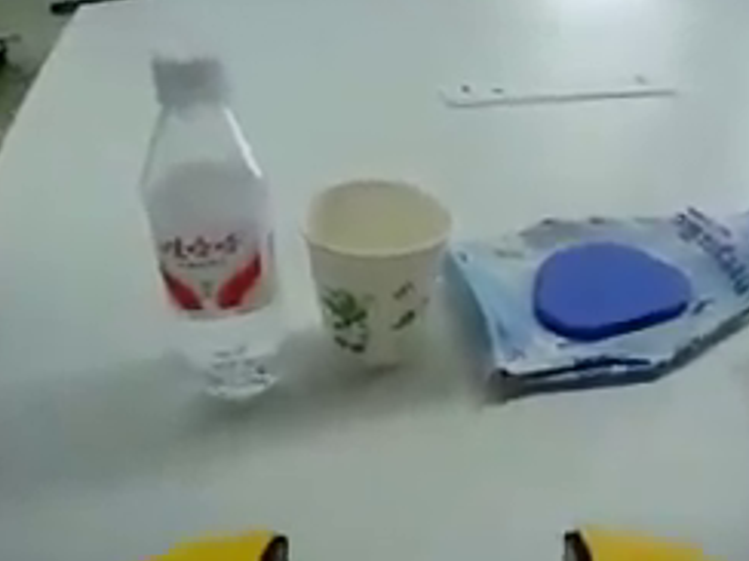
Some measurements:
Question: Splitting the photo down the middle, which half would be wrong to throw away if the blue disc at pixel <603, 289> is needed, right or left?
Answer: Right.

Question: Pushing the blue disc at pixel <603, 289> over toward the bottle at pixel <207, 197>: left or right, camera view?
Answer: Left.

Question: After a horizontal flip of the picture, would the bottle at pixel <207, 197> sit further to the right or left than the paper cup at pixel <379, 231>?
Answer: Right.

